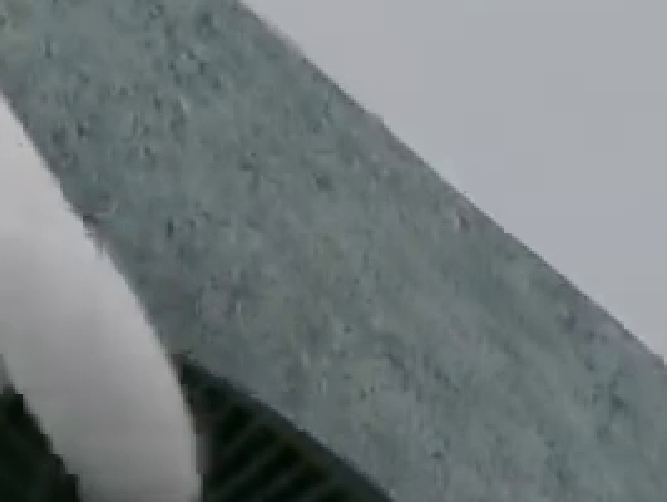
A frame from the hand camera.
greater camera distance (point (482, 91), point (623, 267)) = point (623, 267)
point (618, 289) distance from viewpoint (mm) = 438
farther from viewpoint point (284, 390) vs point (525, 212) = point (525, 212)
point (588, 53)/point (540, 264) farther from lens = point (540, 264)
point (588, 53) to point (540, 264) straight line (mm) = 92
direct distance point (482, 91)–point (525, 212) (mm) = 64
